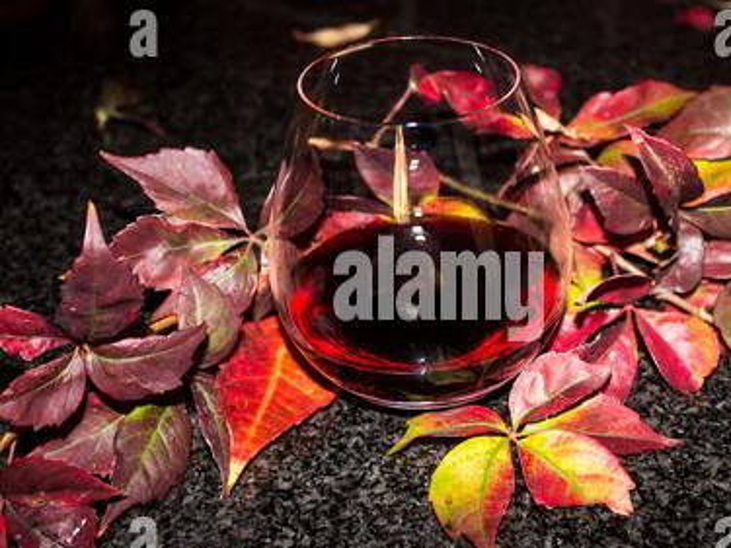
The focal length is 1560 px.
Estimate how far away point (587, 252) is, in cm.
52.0
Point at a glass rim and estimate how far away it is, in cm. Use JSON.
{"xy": [408, 39], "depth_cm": 49.2}
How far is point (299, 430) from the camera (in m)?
0.486
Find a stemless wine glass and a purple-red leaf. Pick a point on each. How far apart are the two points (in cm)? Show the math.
Stemless wine glass: at (416, 221), depth ≈ 50.8 cm
Purple-red leaf: at (607, 426), depth ≈ 46.1 cm
Gap across the image ≈ 8.5 cm
Depth gap = 50.8 − 46.1 = 4.7 cm
Straight-line distance = √(gap across the image² + depth gap²) = √(8.5² + 4.7²) = 9.7 cm
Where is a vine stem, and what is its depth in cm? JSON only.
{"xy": [659, 291], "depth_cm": 50.2}
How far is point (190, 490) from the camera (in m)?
0.464
